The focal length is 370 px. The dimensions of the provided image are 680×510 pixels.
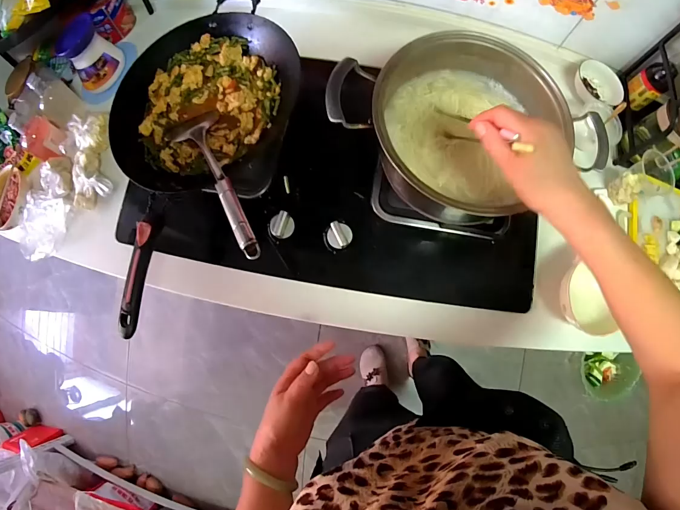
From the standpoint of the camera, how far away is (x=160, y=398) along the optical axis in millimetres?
1310

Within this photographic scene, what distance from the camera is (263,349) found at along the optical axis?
4.242 feet

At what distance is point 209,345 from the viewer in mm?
1354

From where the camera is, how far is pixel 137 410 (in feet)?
4.391

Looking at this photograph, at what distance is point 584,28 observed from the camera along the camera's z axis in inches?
19.87

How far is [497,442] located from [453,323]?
0.293 metres

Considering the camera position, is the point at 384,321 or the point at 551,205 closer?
the point at 551,205

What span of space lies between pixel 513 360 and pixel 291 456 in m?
1.211

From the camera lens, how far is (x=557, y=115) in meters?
0.417

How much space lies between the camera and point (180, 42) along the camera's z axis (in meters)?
0.581

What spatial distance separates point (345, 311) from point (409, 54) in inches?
14.93

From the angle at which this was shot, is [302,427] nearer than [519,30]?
Yes

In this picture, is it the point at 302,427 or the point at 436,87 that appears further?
the point at 436,87

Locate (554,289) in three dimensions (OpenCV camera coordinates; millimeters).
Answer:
(357, 63, 550)

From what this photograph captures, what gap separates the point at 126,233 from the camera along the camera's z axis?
1.909ft

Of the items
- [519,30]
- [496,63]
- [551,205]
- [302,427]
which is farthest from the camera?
[519,30]

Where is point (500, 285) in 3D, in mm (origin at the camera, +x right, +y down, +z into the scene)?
(256, 51, 559)

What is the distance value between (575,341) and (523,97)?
1.376 ft

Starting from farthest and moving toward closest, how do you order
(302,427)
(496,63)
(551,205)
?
(496,63)
(302,427)
(551,205)

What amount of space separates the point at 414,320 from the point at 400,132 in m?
0.282

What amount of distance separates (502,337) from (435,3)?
634 mm

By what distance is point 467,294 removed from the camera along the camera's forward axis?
56.4 cm

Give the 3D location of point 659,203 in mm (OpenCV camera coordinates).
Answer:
(662, -105, 562)
